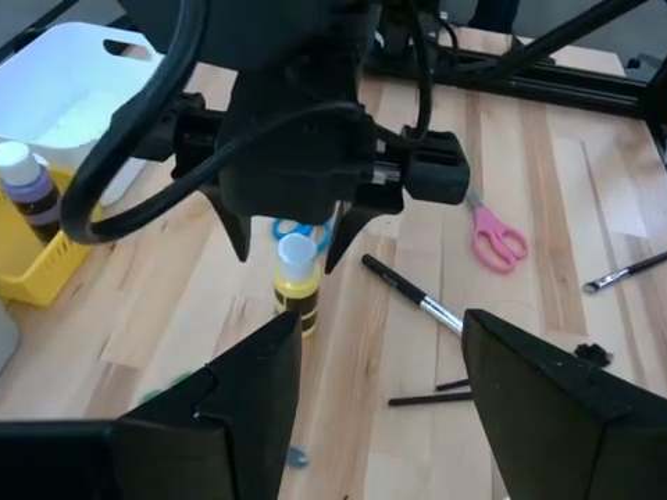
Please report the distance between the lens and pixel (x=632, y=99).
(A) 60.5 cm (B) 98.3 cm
(A)

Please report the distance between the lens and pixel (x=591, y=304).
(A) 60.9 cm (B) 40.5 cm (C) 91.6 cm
(B)

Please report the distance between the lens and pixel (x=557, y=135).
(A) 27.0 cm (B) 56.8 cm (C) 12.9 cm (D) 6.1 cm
(B)

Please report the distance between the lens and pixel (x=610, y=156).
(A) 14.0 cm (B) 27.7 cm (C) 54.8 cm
(C)

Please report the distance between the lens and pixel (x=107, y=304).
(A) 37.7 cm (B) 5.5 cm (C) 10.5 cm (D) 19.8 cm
(A)

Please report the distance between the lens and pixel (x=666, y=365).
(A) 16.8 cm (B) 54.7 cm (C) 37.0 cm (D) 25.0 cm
(C)

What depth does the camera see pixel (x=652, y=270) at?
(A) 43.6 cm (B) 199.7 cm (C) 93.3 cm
(A)

